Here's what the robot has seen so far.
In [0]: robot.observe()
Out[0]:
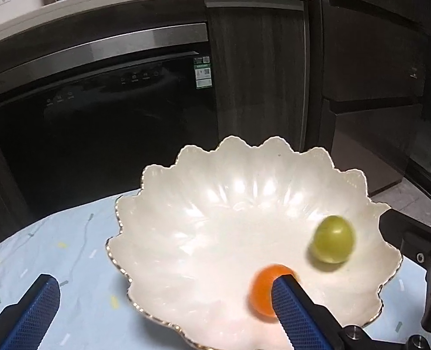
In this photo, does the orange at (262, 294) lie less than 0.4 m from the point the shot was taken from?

yes

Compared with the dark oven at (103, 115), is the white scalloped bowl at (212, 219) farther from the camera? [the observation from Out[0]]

no

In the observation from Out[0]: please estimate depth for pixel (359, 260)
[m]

0.239 m

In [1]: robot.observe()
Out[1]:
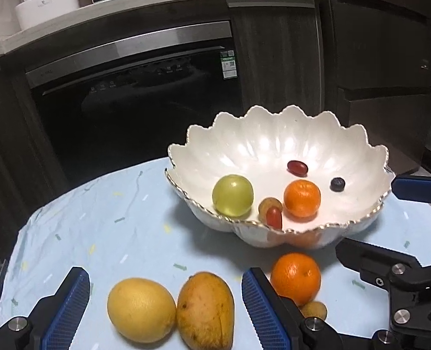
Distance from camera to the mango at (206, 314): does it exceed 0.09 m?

yes

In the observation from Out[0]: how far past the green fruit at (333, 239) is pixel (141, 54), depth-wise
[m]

0.339 m

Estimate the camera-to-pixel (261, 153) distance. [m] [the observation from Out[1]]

0.423 m

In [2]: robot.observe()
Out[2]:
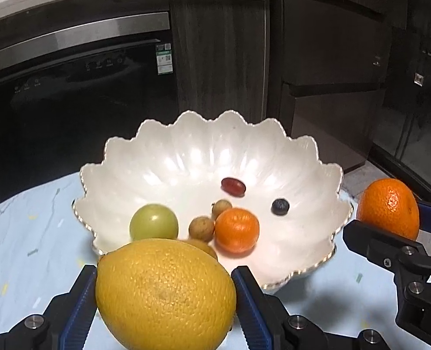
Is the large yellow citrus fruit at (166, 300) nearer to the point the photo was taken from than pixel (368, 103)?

yes

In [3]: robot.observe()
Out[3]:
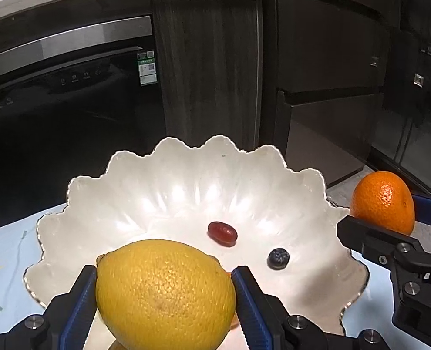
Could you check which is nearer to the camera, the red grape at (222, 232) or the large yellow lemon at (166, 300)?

the large yellow lemon

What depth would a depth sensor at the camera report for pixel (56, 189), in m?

0.618 m

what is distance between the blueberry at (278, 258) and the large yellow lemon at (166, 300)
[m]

0.184 m

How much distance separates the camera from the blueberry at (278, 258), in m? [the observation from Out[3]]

0.243 m

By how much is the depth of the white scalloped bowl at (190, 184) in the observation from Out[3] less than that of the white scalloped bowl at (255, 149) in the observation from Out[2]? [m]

0.052 m

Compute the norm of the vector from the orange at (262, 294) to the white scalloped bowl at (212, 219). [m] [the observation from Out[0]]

0.132 m

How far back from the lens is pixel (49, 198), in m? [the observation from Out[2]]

0.321 m

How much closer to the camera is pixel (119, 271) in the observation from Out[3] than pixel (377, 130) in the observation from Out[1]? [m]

0.809 m

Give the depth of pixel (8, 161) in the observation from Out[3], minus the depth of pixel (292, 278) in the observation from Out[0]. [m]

0.400 m

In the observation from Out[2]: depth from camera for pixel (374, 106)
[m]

1.101 m

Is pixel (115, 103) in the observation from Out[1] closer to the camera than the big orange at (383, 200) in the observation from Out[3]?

no

